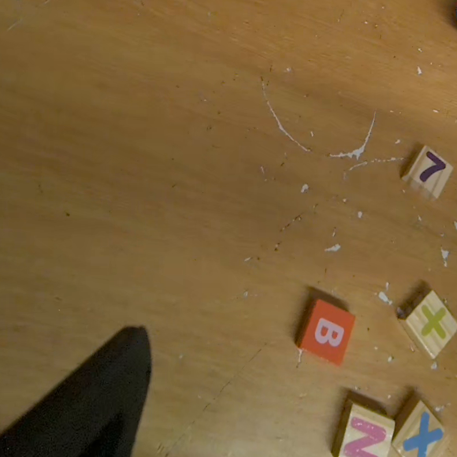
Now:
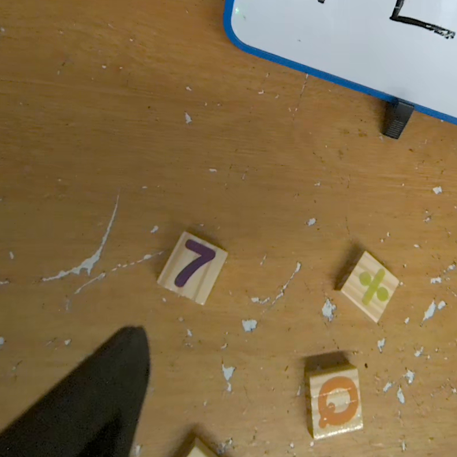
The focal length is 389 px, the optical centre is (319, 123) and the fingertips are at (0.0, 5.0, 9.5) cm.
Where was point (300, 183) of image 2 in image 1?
out of view
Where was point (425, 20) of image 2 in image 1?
out of view
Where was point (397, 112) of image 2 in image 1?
out of view
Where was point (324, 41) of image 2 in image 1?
out of view
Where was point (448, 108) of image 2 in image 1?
out of view
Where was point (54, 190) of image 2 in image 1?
[336, 99]
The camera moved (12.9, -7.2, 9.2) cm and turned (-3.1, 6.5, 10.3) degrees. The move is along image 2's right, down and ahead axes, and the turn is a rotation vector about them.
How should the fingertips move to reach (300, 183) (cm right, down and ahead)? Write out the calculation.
Match in image 1: out of view, so can't triangulate
Depth ≈ 27.2 cm
Right of the camera ≈ -1.3 cm
Down from the camera ≈ 3.9 cm
From the fingertips = (right, down, depth) - fingertips = (-1.3, 3.9, 27.2) - (0.0, 5.0, 9.5) = (-1.3, -1.1, 17.7) cm
Would closing now pinch that exact spot? no
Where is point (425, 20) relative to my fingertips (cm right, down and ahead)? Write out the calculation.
Match in image 1: out of view, so can't triangulate
Depth ≈ 25.5 cm
Right of the camera ≈ 6.9 cm
Down from the camera ≈ -6.3 cm
From the fingertips = (right, down, depth) - fingertips = (6.9, -6.3, 25.5) - (0.0, 5.0, 9.5) = (6.9, -11.3, 16.0) cm
Would closing now pinch that exact spot? no
